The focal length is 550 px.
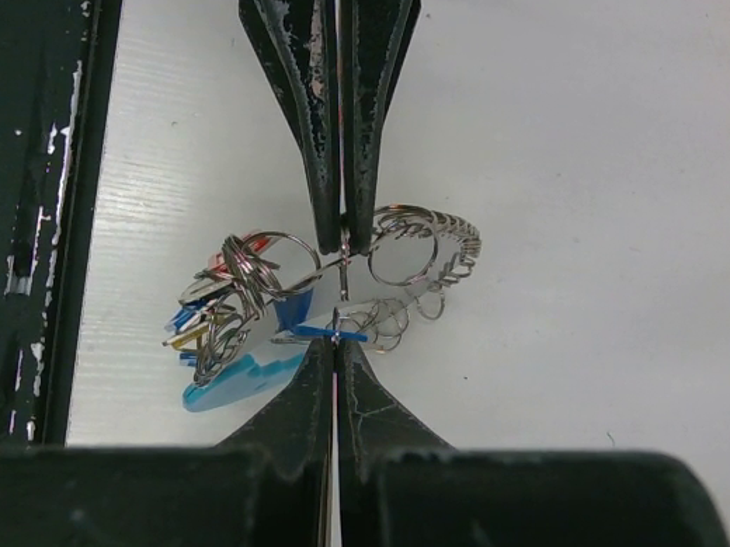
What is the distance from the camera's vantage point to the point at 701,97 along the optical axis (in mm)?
398

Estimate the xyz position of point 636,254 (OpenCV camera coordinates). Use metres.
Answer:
(0.176, -0.012, 0.361)

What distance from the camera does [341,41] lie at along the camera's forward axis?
111 millimetres

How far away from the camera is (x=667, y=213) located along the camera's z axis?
0.374 metres

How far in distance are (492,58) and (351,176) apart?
265 mm

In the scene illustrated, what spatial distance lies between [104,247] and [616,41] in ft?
1.163

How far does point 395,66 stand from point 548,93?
0.277 m

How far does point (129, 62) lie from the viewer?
28.4 centimetres

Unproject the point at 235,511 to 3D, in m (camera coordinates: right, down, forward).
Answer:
(-0.008, 0.014, 0.032)

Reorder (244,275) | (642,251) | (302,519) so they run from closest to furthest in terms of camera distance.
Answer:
1. (302,519)
2. (244,275)
3. (642,251)

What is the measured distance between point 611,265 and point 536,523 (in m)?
0.355

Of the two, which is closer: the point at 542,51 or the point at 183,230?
the point at 183,230

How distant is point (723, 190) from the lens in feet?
1.284

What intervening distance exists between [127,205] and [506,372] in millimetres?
228

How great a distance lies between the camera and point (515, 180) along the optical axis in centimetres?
34.3

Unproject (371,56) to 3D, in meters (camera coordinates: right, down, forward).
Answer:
(0.001, -0.043, 0.111)

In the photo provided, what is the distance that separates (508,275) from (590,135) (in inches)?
4.53

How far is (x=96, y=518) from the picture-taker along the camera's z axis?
0.031 meters

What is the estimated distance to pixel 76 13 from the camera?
0.915ft

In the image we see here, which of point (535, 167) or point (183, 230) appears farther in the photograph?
point (535, 167)

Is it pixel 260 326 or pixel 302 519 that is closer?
pixel 302 519

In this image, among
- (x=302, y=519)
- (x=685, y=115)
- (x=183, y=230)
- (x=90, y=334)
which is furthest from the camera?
(x=685, y=115)

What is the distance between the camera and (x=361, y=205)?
13.0cm
